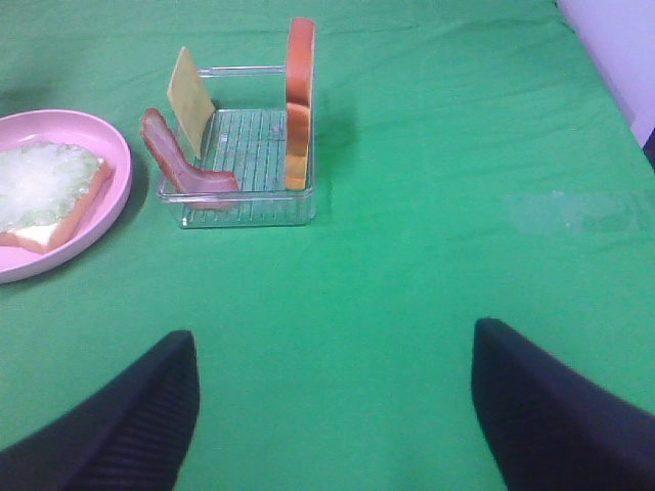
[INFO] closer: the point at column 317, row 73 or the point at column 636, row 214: The point at column 636, row 214
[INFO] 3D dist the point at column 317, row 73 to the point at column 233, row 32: 0.149 m
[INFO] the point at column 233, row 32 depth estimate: 0.686 m
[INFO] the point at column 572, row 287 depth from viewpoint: 0.415 m
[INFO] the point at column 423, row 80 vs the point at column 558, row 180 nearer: The point at column 558, row 180
